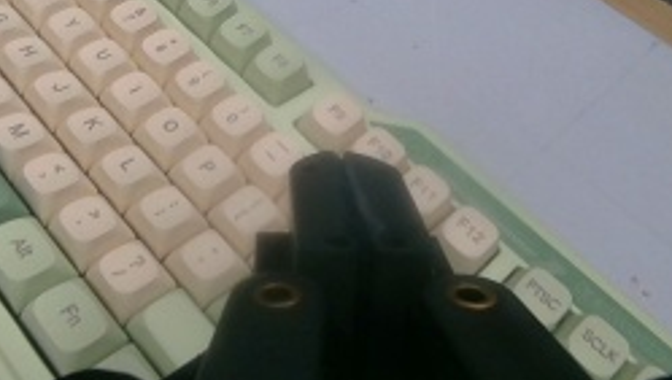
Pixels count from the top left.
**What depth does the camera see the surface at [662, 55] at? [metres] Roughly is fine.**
0.35 m

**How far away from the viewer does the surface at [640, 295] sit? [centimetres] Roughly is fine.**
24 cm

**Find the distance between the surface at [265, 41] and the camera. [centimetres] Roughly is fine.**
21 cm

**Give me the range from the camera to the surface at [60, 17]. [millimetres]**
196 mm

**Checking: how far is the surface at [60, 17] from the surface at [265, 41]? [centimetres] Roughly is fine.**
7 cm

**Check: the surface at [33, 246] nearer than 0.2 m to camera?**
Yes

